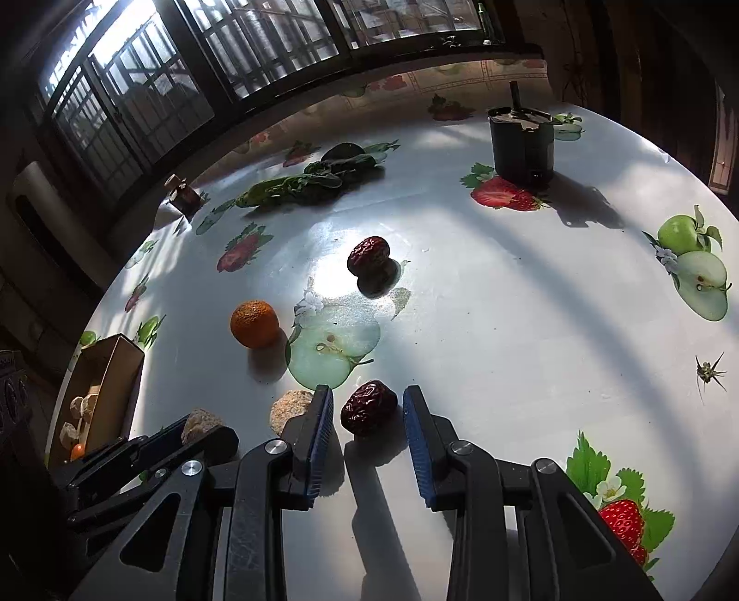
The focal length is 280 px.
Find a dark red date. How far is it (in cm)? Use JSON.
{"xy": [373, 403], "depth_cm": 11.8}
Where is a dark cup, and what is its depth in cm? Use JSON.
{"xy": [522, 151], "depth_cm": 17.2}
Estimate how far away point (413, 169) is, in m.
0.261
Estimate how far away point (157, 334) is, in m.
0.248
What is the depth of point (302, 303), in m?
0.191
